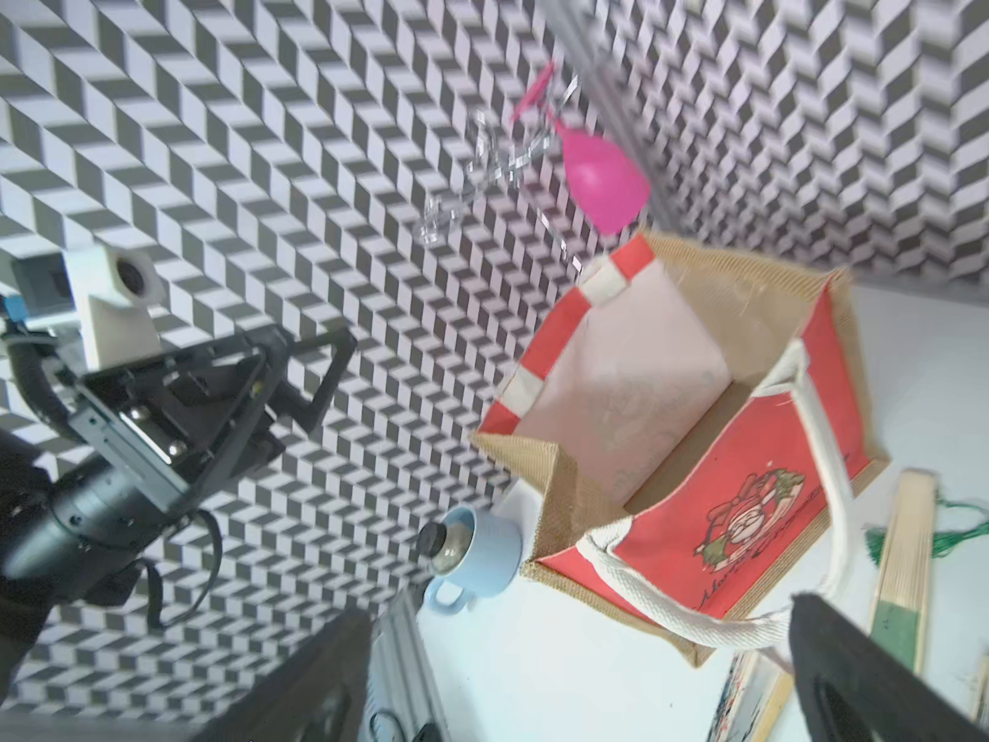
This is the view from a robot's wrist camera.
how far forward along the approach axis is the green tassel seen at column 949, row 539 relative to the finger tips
17.2 cm
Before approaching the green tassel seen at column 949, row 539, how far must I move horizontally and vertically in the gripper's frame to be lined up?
31.7 cm to the right / 15.7 cm down
